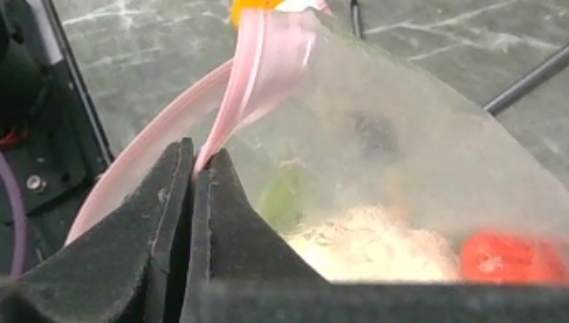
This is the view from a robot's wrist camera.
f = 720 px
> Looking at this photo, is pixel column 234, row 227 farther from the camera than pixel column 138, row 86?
no
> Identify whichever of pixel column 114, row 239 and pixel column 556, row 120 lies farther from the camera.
pixel column 556, row 120
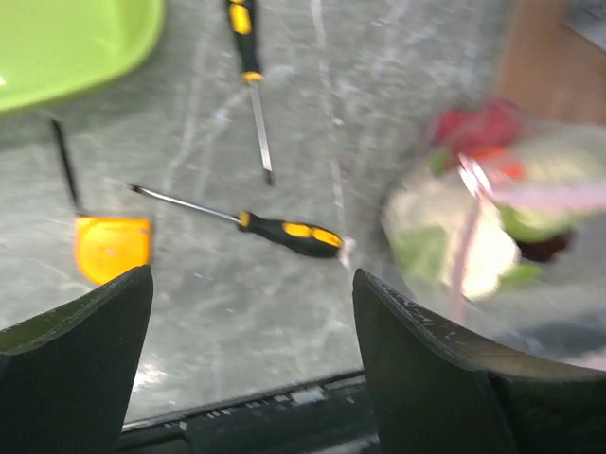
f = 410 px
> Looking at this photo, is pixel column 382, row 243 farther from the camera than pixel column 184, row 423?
yes
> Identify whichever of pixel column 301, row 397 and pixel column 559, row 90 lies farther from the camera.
pixel column 559, row 90
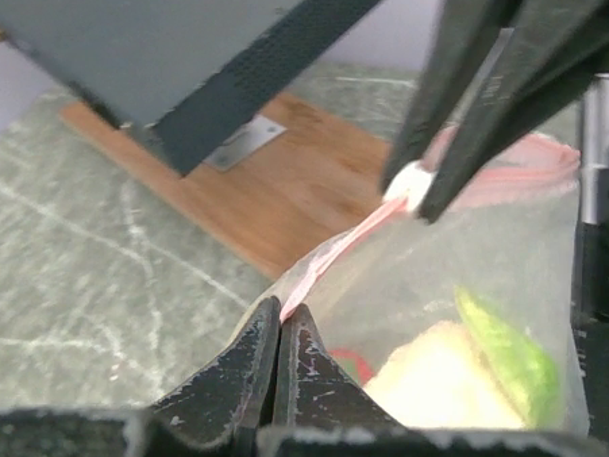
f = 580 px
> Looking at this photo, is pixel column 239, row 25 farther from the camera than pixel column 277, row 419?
yes
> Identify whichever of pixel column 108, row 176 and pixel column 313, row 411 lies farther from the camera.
pixel column 108, row 176
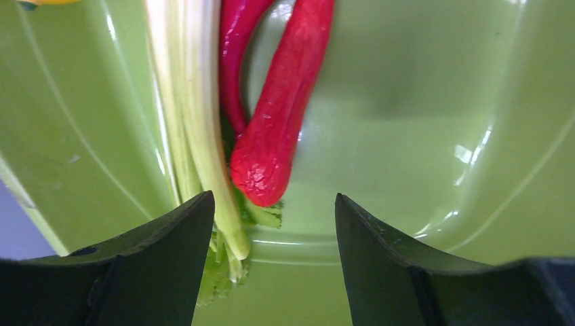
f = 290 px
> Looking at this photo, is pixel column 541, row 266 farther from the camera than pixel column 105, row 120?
no
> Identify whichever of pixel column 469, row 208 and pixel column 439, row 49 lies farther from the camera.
pixel column 469, row 208
